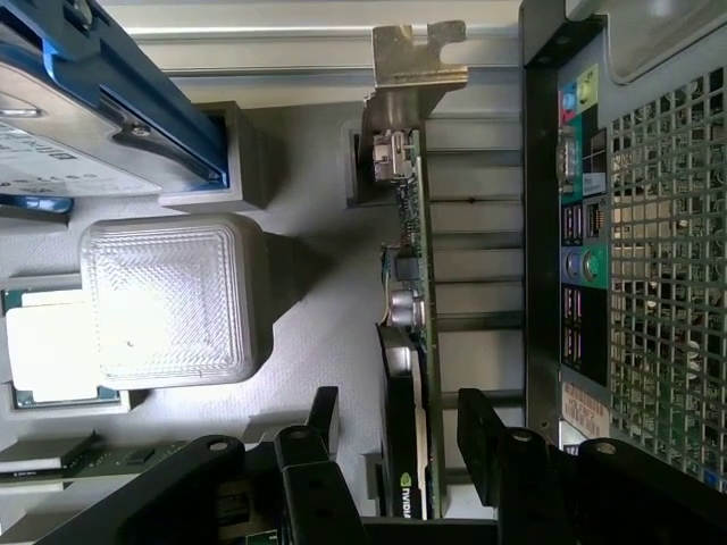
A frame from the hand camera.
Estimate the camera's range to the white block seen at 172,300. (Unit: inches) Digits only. 3
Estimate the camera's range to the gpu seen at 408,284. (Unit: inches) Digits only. 6
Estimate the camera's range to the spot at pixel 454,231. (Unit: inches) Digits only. 9
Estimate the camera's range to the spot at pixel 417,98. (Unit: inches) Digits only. 4
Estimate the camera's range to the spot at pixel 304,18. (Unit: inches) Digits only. 8
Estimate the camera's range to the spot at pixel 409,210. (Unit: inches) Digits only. 6
